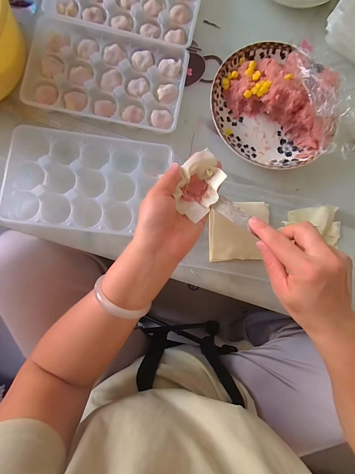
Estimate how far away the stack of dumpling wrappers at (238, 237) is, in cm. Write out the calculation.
Endpoints: (208, 223), (268, 223)
Real size ≈ 9.2 cm
Size in pixels = 268 - 208 = 60 px
Focal length ≈ 220 px
Distance from the camera = focal length · real size / size in pixels = 220 · 9.2 / 60 = 33.7 cm
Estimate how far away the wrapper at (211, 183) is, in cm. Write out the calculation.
Endpoints: (216, 159), (177, 211)
Real size ≈ 7.9 cm
Size in pixels = √((216 - 177)² + (211 - 159)²) = 65 px
Distance from the camera = focal length · real size / size in pixels = 220 · 7.9 / 65 = 26.7 cm
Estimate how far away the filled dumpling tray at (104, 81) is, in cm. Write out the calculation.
Endpoints: (27, 58), (181, 96)
Real size ≈ 24.5 cm
Size in pixels = √((181 - 27)² + (96 - 58)²) = 159 px
Distance from the camera = focal length · real size / size in pixels = 220 · 24.5 / 159 = 33.9 cm
